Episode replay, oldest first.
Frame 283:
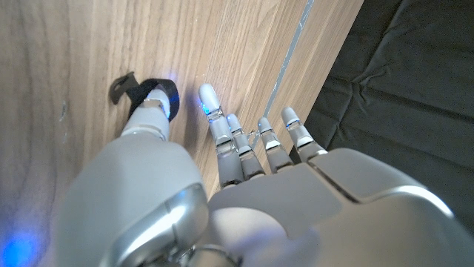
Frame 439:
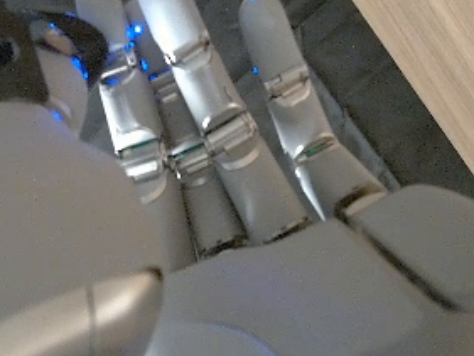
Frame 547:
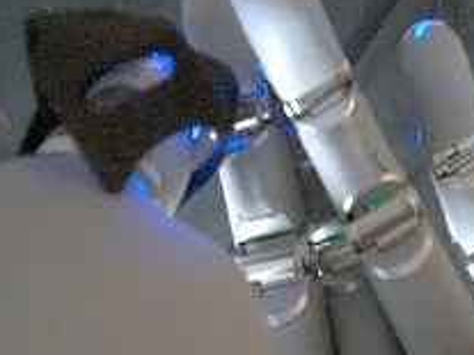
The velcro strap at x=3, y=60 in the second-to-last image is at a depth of 6.4 cm.
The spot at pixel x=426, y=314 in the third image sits 9.6 cm from the camera.
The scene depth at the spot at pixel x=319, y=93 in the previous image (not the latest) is 52.3 cm.
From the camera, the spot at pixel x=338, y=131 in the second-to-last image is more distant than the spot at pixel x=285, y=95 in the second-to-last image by 41.9 cm.
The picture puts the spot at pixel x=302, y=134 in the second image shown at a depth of 11.7 cm.
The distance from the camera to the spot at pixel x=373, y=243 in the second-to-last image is 7.3 cm.
